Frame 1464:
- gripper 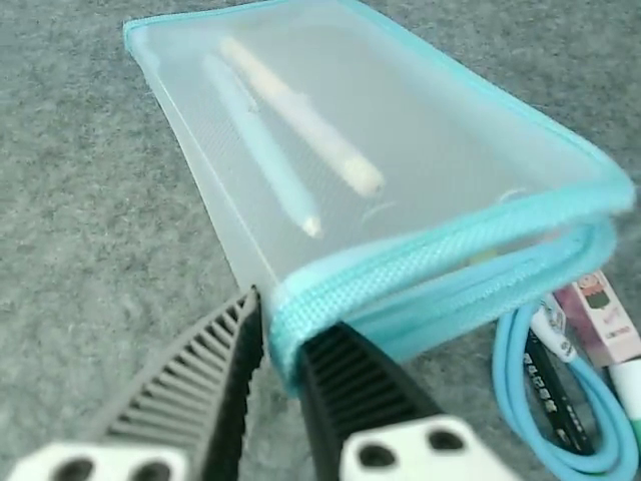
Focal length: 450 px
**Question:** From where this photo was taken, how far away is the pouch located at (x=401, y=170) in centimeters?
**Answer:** 20.6 cm.

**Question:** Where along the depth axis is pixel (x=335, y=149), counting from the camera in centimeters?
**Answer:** 21.3 cm.

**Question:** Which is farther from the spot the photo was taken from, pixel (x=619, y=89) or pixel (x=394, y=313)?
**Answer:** Pixel (x=619, y=89).

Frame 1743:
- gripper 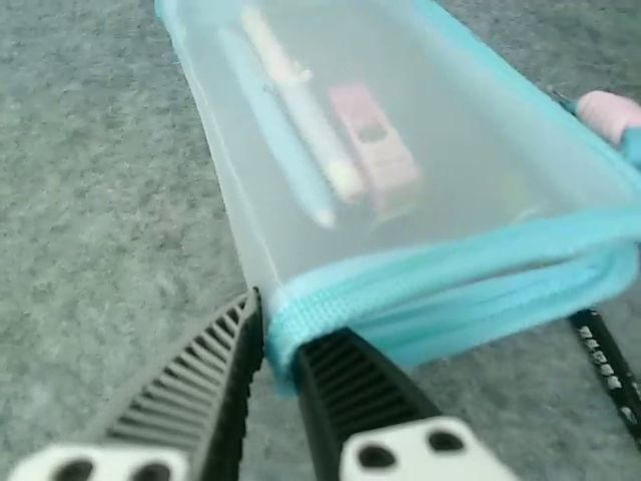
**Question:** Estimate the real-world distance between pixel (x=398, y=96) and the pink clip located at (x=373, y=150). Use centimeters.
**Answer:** 3.4 cm.

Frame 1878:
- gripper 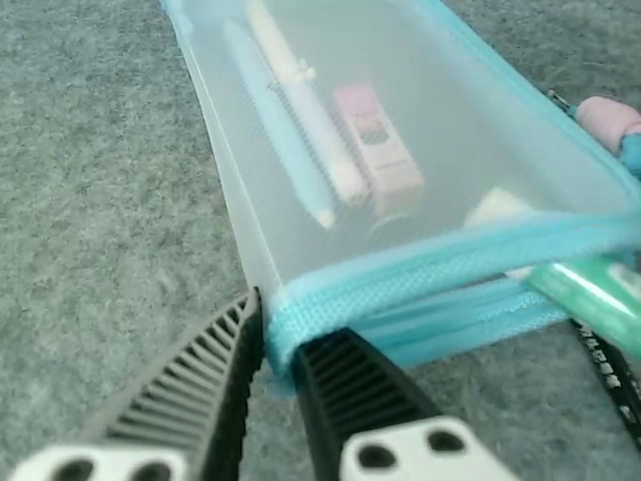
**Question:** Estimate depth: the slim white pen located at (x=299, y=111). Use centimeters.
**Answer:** 19.9 cm.

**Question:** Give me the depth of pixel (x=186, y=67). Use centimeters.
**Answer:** 22.9 cm.

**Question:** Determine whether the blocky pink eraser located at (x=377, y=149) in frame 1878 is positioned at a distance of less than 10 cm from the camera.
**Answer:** No.

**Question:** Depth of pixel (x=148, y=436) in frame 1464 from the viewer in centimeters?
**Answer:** 7.9 cm.

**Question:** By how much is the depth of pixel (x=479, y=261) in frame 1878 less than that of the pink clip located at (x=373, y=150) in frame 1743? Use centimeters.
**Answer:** 7.1 cm.

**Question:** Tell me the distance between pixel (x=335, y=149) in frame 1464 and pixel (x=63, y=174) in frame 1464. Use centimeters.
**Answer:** 13.6 cm.

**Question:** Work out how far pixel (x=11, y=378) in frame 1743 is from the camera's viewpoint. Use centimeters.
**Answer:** 18.1 cm.

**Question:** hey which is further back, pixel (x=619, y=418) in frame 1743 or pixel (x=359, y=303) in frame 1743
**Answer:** Pixel (x=619, y=418) in frame 1743.

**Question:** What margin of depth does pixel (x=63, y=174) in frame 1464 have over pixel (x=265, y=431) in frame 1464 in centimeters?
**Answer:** 5.7 cm.

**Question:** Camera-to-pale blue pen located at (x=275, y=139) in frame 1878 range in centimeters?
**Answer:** 19.2 cm.

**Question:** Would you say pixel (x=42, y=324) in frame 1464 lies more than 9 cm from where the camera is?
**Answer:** Yes.

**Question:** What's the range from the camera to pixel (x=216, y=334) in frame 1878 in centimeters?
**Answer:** 11.3 cm.

